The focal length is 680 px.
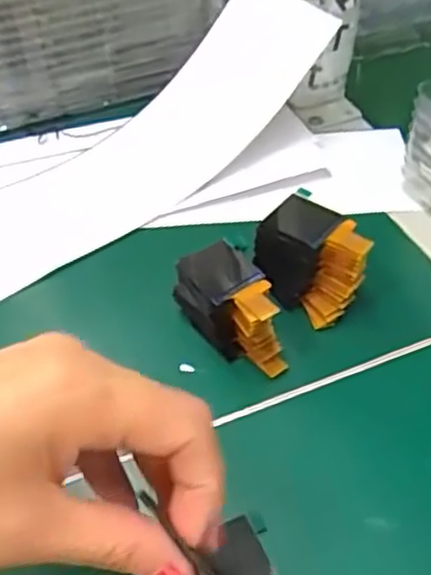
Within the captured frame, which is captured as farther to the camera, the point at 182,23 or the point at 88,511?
the point at 182,23

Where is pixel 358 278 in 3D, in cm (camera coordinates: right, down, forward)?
(6.9, -0.4, 32.6)

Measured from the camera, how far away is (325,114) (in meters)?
0.48

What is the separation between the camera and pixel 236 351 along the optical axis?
0.33 meters

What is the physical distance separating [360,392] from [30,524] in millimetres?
175

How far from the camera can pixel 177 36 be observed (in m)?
0.47

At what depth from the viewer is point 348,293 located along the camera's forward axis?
328 millimetres

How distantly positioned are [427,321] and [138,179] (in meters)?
0.21

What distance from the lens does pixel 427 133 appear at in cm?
37.7

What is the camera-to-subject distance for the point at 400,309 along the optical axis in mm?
337

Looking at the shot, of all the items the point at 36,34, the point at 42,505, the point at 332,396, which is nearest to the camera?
the point at 42,505

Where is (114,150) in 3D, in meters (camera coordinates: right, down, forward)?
(-0.065, -0.089, 0.449)

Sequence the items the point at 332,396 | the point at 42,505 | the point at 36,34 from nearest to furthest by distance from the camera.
1. the point at 42,505
2. the point at 332,396
3. the point at 36,34

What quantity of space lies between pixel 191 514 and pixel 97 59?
34.9cm

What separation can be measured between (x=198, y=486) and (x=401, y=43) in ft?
1.50

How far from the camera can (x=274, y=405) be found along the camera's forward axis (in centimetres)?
30.4

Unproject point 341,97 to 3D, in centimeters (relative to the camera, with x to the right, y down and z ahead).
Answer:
(8.8, -13.2, 47.6)

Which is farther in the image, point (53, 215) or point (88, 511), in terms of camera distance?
point (53, 215)

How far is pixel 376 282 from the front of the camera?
0.35m

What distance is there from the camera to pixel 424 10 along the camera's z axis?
52.0 centimetres

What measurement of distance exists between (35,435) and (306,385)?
0.519ft

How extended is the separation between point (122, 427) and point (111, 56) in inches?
13.40

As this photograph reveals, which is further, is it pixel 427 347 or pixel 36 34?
pixel 36 34
